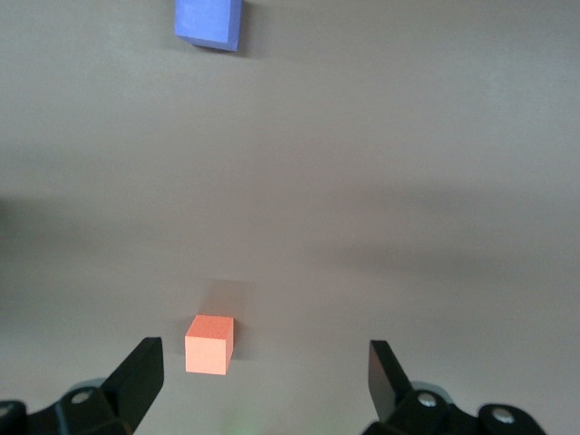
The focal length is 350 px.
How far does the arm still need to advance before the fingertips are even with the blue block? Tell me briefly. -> 0.249 m from the fingertips.
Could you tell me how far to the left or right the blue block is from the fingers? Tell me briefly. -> Probably 0.078 m to the left.
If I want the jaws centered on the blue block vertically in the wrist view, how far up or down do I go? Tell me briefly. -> Offset is 0.248 m up.
